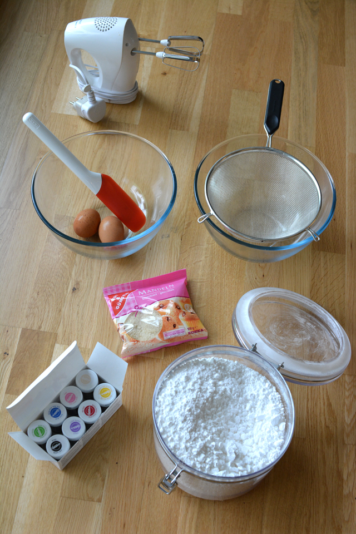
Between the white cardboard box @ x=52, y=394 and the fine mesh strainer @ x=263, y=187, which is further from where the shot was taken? the fine mesh strainer
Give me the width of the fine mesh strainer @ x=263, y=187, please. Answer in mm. 199 millimeters
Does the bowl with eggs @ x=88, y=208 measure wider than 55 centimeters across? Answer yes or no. no
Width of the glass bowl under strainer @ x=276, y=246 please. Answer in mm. 237 millimeters
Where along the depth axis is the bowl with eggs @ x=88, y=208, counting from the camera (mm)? 1014 millimeters
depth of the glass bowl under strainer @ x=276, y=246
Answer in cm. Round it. 94 centimeters
